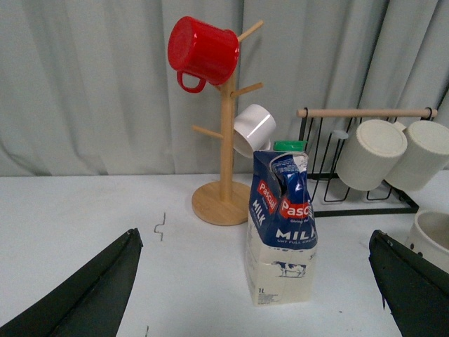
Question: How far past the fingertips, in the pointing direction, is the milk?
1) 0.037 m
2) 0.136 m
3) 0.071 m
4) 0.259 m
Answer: 2

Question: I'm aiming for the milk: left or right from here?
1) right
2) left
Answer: 1

